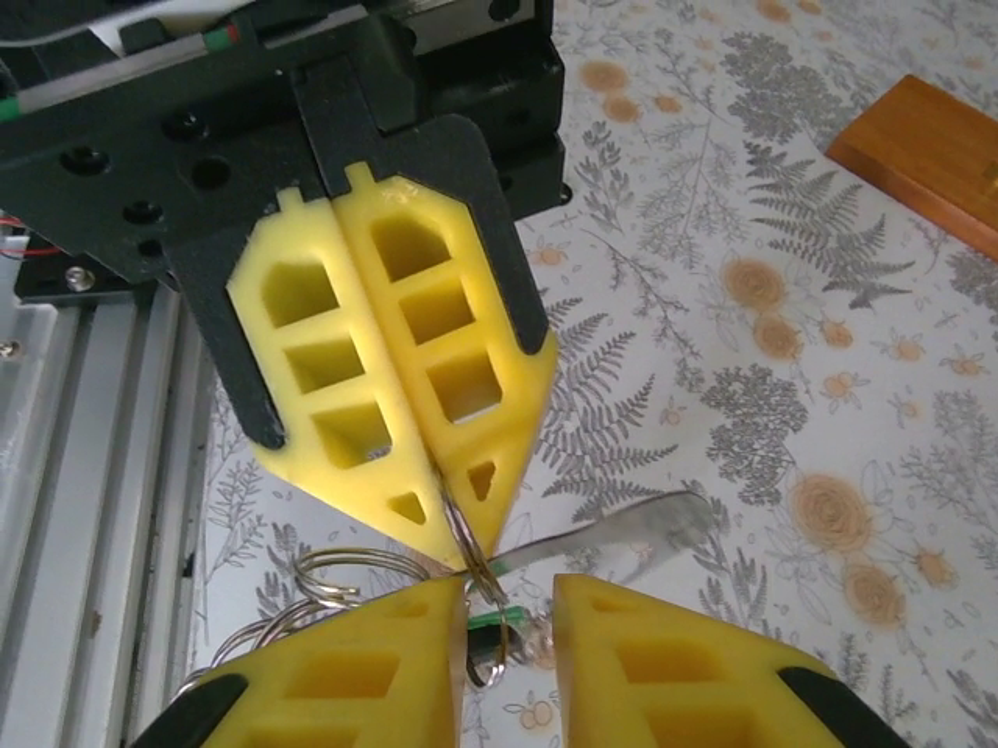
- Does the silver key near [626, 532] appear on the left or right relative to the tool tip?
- right
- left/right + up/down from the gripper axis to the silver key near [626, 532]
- 5.9 cm right, 12.0 cm down
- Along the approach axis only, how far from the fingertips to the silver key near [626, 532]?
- about 16.2 cm
